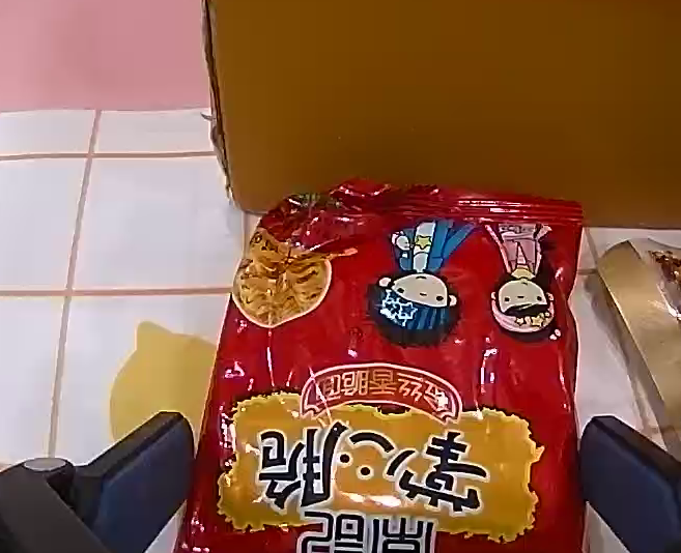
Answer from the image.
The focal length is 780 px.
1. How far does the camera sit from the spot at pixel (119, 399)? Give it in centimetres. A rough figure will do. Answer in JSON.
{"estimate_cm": 18}
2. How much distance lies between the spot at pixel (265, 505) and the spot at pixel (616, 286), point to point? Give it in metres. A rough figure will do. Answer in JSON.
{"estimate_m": 0.11}
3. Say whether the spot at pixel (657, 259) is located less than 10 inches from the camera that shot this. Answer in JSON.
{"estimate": true}
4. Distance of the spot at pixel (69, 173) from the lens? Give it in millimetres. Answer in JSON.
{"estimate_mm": 221}
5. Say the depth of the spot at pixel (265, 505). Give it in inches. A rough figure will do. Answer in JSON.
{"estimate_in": 6}
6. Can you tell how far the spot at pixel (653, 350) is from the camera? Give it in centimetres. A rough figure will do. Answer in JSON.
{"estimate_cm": 18}
